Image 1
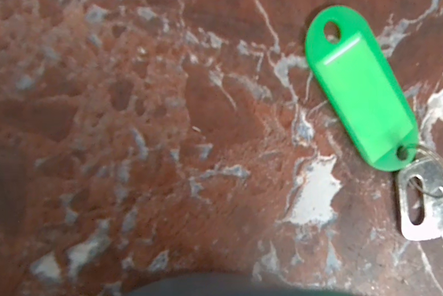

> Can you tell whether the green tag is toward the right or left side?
right
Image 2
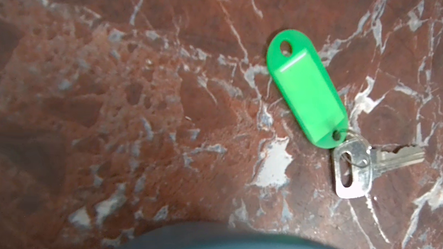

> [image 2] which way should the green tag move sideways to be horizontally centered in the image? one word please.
left
